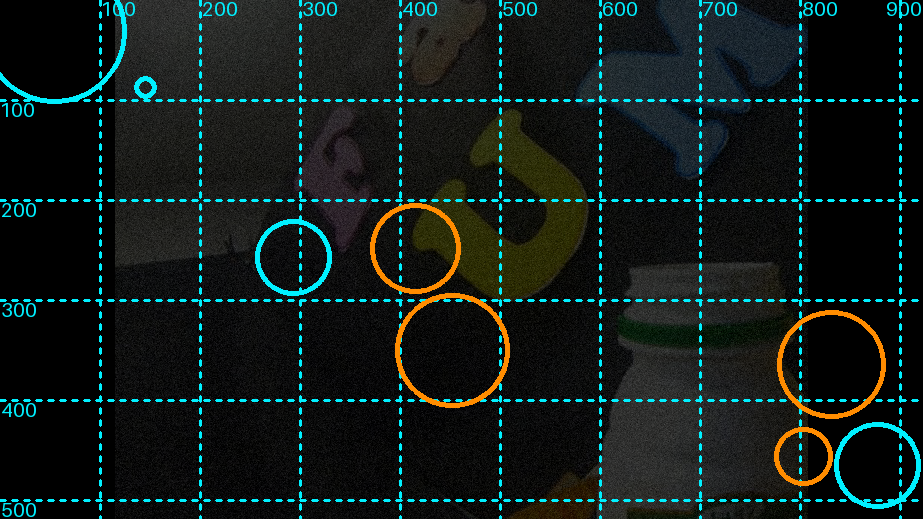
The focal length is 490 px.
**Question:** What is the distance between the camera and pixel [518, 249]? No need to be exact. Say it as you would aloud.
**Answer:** eighty-six centimetres

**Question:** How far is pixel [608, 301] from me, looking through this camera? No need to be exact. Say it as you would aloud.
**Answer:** seventy-six centimetres

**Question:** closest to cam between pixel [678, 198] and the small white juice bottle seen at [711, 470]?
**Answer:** the small white juice bottle seen at [711, 470]

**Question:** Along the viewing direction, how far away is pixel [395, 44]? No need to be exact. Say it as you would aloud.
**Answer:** one hundred fourteen centimetres

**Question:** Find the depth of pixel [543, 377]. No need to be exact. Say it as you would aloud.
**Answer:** eighty-two centimetres

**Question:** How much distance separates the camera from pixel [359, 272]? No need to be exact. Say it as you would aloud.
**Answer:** one hundred nine centimetres

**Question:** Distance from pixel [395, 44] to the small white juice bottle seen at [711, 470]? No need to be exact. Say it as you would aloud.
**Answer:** one hundred twenty-seven centimetres

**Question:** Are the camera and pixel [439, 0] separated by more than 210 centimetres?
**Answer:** no

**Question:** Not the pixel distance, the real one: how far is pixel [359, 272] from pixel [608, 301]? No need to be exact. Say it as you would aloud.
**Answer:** fifty-seven centimetres

